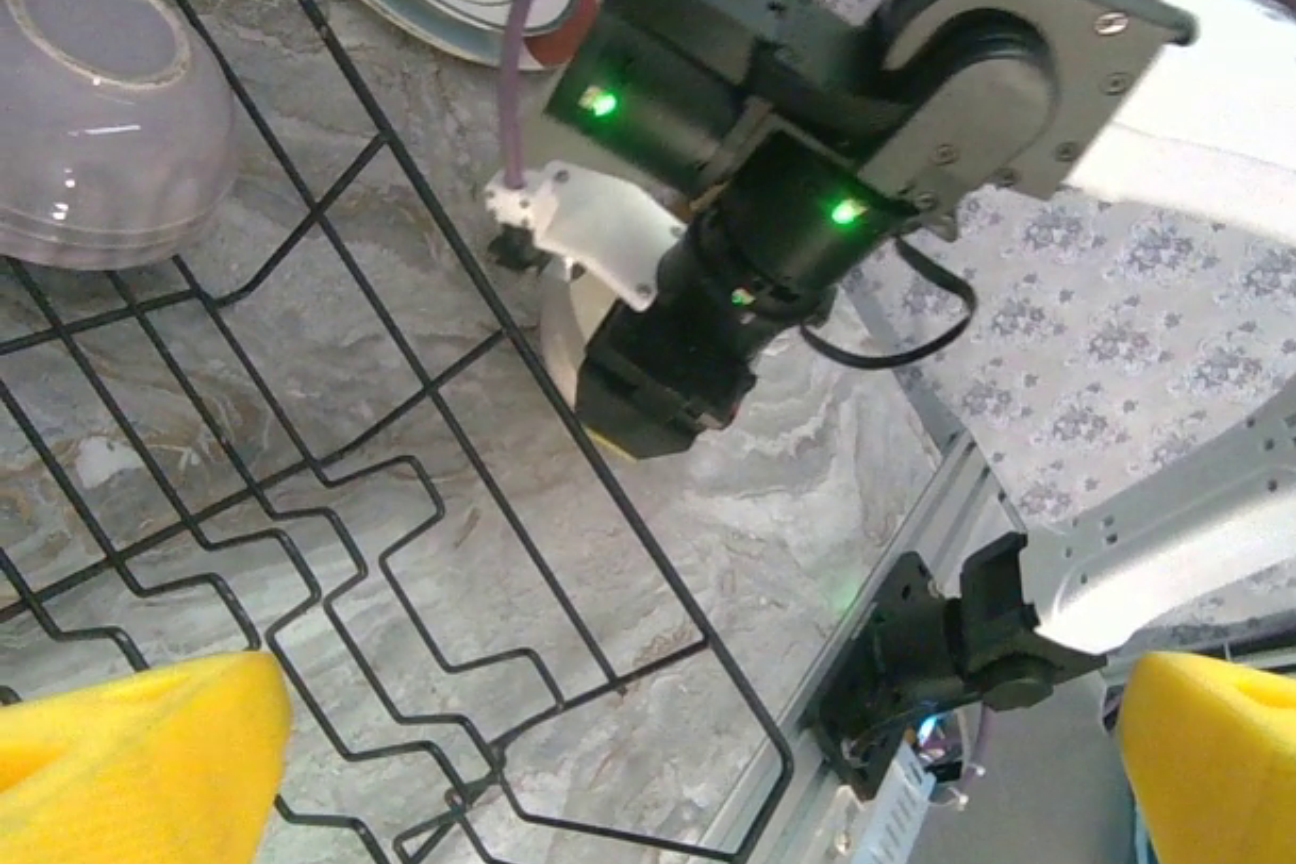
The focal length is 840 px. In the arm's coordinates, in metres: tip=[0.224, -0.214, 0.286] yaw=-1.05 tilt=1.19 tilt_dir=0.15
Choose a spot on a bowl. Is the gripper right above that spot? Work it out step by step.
Bowl: pixel (120, 156)
Going straight down, the gripper lands at: (124, 860)
Offset right in the picture ≈ -0.086 m
Offset up in the picture ≈ 0.192 m
Picture right, in the arm's axes = (cos(yaw), sin(yaw)) = (cos(-1.05), sin(-1.05)) = (0.498, -0.867)
Picture up, in the arm's axes = (-sin(yaw), cos(yaw)) = (0.867, 0.498)
Move = offset right * picture right + offset up * picture up = -0.086 * (0.498, -0.867) + 0.192 * (0.867, 0.498) = (0.124, 0.170) m
Goal = tip + move = (0.224, -0.214) + (0.124, 0.170) = (0.348, -0.044) m
Length of the move = sqrt(0.124^2 + 0.170^2) = 0.210 m
Lined up (within 0.02 m)? 0.210 >= 0.02, so no
